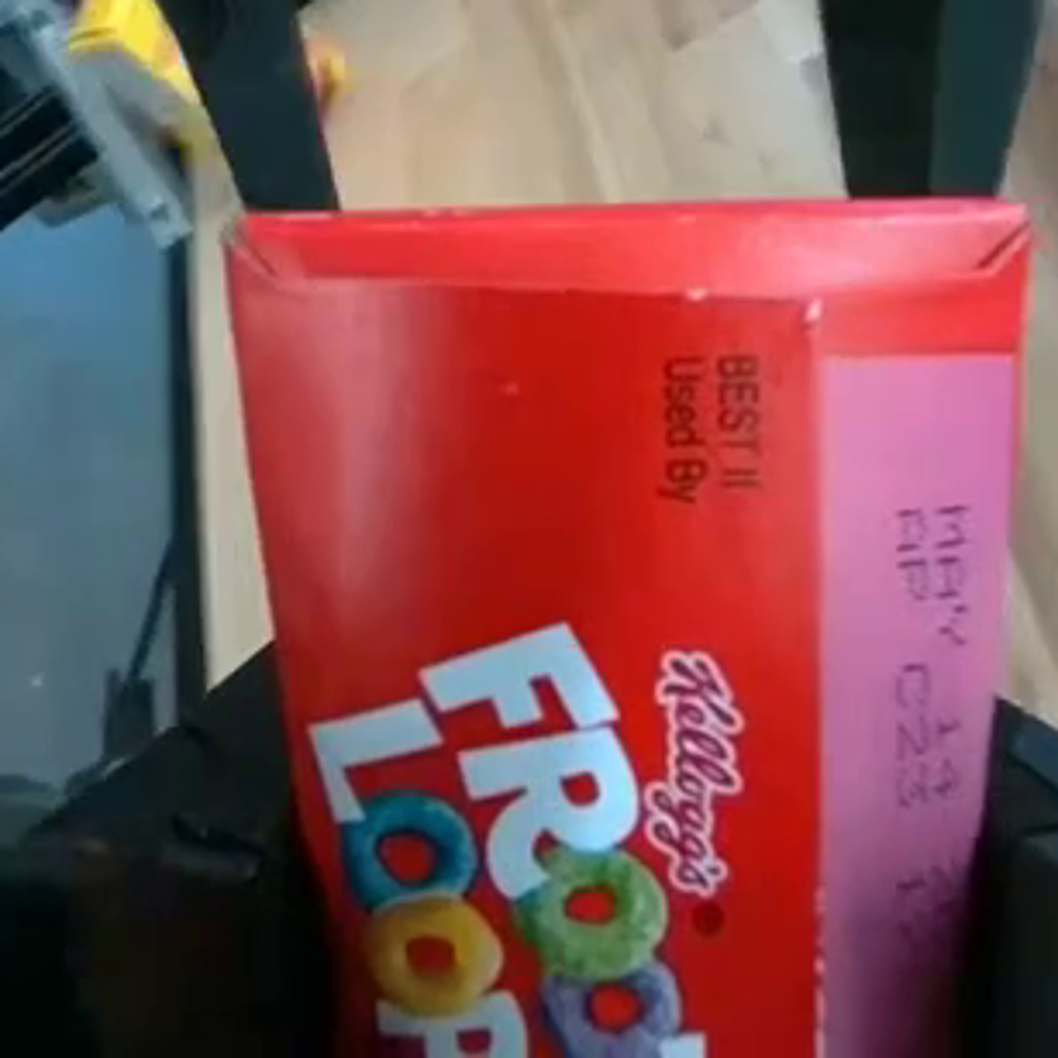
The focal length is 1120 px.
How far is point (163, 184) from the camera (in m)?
0.61
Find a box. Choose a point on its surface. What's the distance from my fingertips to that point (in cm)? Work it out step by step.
Where the fingertips would meet: pixel (582, 630), depth ~ 10.9 cm
Box: pixel (628, 611), depth ~ 6.1 cm
Ahead = object depth - fingertip depth = 6.1 - 10.9 = -4.8 cm
Right of the fingertips ~ -0.2 cm
Down from the fingertips ~ -0.9 cm
Straight-line distance = sqrt(ahead**2 + right**2 + down**2) = sqrt((-4.8)**2 + (-0.2)**2 + (-0.9)**2) = 4.9 cm
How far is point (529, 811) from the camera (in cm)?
6.3
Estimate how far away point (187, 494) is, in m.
0.54
